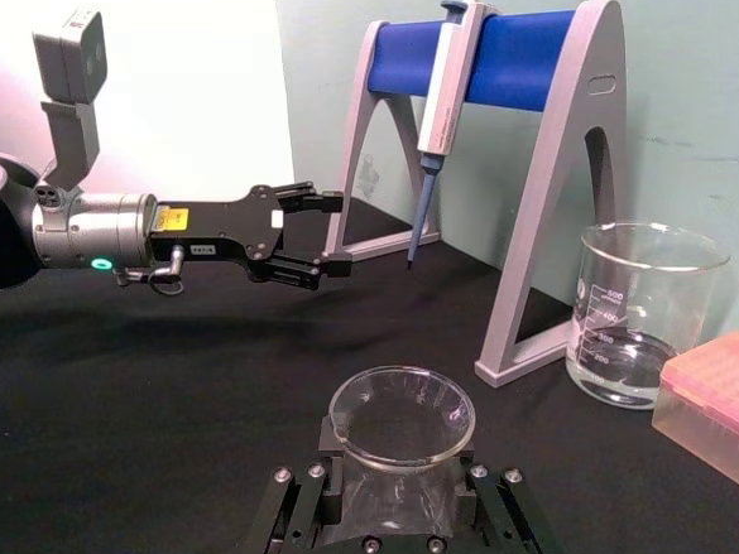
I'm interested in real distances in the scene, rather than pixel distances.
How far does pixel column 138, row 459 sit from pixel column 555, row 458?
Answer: roughly 11 inches
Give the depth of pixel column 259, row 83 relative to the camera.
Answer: The camera is 41 inches from pixel column 259, row 83.
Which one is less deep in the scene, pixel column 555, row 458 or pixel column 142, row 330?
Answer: Pixel column 555, row 458 is closer.
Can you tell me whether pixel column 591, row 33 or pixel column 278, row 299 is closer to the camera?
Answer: The closer one is pixel column 591, row 33.
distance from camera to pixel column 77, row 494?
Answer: Its depth is about 12 inches.
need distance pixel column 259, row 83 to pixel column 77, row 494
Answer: 35 inches
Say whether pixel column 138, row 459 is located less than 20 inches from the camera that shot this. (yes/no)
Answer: Yes.
